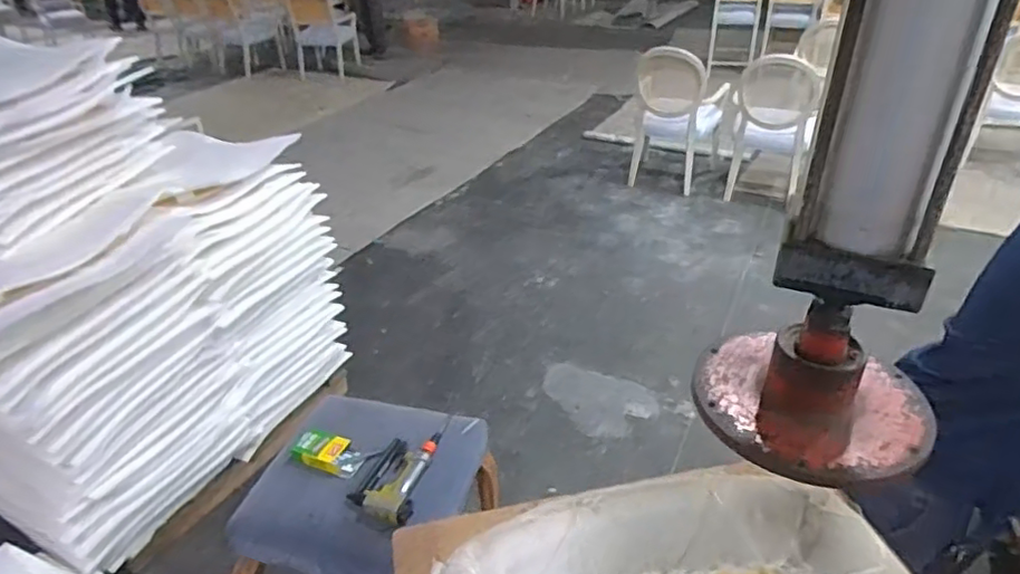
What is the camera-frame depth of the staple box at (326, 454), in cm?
147.4
